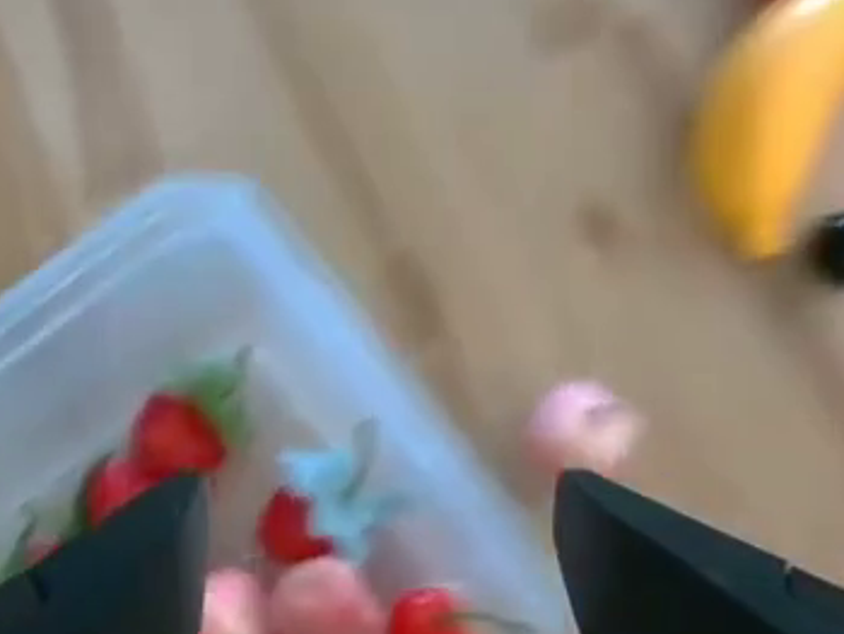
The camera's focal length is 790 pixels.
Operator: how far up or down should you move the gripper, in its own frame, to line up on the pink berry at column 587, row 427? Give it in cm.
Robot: down: 4.0
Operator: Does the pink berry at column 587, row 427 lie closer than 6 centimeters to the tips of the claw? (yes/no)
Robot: No.
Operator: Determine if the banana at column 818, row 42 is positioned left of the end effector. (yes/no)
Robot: No.
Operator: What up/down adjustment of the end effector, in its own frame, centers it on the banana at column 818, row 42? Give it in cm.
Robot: up: 6.5
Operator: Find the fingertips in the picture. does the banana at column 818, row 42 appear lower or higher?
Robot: Higher.
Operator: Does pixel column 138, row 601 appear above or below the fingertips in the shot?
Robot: Below.
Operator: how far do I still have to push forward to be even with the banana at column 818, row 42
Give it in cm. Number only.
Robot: 16.2
